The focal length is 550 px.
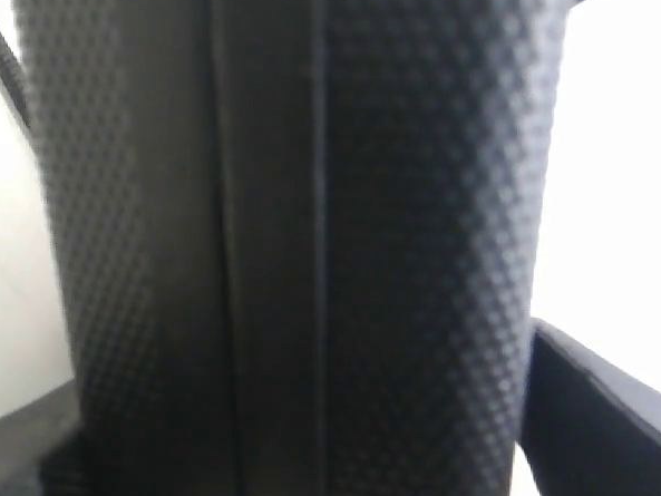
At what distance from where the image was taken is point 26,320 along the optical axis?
0.166 m

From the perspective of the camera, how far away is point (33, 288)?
0.171m

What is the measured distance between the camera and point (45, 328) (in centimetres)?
17.0

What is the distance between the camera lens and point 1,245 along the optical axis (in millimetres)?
166

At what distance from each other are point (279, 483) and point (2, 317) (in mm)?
134

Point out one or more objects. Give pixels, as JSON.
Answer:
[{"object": "textured case", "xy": [425, 207]}]

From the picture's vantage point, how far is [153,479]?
0.060 metres

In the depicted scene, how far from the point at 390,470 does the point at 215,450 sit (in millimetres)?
19

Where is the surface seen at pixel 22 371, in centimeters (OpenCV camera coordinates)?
(-8.8, 3.5, 16.0)

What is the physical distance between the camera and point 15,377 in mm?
158

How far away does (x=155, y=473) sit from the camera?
60 mm

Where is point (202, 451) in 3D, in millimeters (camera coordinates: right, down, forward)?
(-14, 22, 61)

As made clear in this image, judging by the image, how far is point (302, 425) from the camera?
0.190 feet
